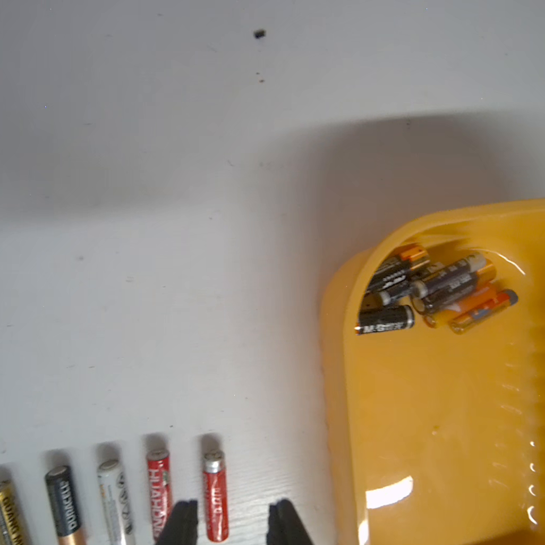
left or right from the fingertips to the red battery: left
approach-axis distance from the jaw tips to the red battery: 7.6 centimeters
